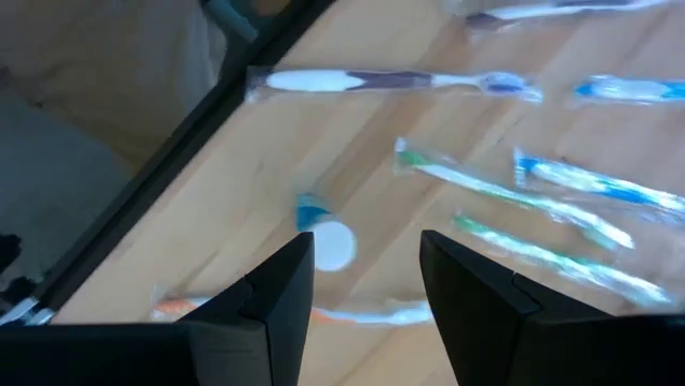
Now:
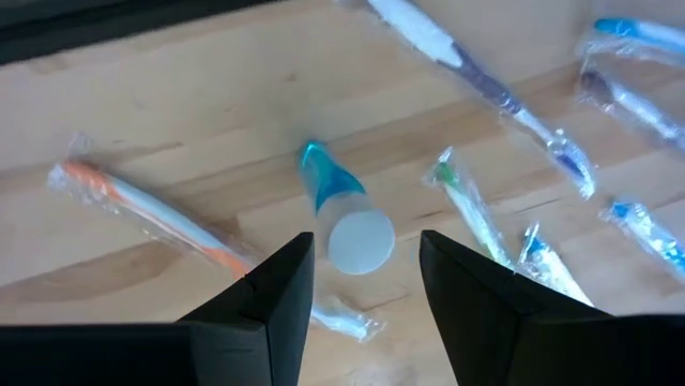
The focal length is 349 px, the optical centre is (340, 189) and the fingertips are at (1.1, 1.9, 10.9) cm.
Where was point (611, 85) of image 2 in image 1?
[492, 12]
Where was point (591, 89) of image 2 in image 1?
[478, 26]
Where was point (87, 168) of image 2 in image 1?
[170, 301]
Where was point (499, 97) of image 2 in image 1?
[407, 82]
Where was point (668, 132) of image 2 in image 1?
[572, 9]
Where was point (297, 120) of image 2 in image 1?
[282, 188]
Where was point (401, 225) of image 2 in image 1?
[405, 211]
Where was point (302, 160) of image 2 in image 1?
[300, 212]
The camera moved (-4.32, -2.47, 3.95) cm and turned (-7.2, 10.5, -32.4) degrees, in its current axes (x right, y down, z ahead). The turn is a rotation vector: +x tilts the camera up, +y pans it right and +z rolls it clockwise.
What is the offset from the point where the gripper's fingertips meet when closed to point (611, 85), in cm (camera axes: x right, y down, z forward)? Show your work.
Same point in image 1: (492, 12)
Lens distortion: small
With the camera's turn undone = (492, 12) rotated by (7.2, -10.5, 32.4) degrees = (509, 65)
Disparity in x = 509 - 611 = -102 px
Pixels from centre = 509 - 340 = 169 px
Depth = (focal length * move right - pixels from centre * move ahead) / disparity = (349 * (-4.32) - 169 * 3.95) / (-102) = (-1507.68 - 667.55) / (-102) = -2175.23 / (-102) = 21.3 cm
Right of the camera: about 16.8 cm
Down from the camera: about -6.4 cm
From the fingertips = (right, down, depth) - fingertips = (16.8, -6.4, 21.3) - (1.1, 1.9, 10.9) = (15.7, -8.3, 10.4) cm
Would closing now pinch that exact spot? no
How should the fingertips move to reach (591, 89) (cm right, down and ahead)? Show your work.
Same point in image 1: (478, 26)
Lens distortion: small
With the camera's turn undone = (478, 26) rotated by (7.2, -10.5, 32.4) degrees = (491, 69)
Disparity in x = 491 - 591 = -100 px
Pixels from centre = 491 - 340 = 151 px
Depth = (focal length * move right - pixels from centre * move ahead) / disparity = (349 * (-4.32) - 151 * 3.95) / (-100) = (-1507.68 - 596.45) / (-100) = -2104.13 / (-100) = 21.0 cm
Right of the camera: about 15.3 cm
Down from the camera: about -6.1 cm
From the fingertips = (right, down, depth) - fingertips = (15.3, -6.1, 21.0) - (1.1, 1.9, 10.9) = (14.2, -8.0, 10.1) cm
Would closing now pinch that exact spot? no
